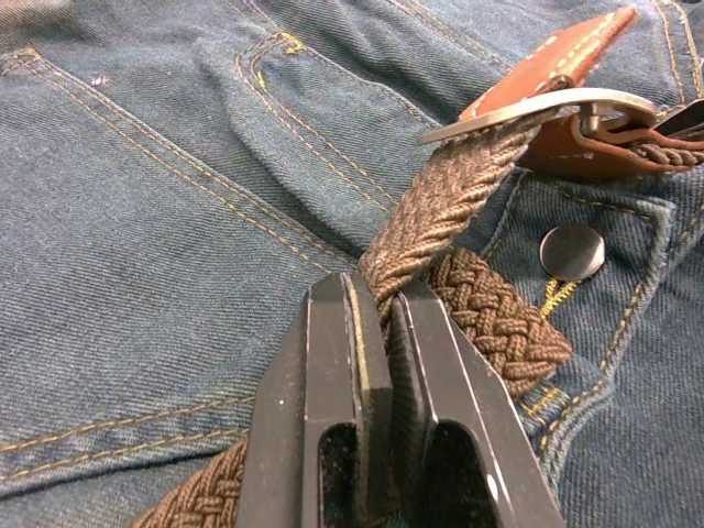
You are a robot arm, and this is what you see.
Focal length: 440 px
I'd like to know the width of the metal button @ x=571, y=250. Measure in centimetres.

1.6 centimetres

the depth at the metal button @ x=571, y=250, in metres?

0.108 metres

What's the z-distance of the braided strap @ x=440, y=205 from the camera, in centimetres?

8.3 centimetres

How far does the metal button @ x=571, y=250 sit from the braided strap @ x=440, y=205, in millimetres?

47 millimetres

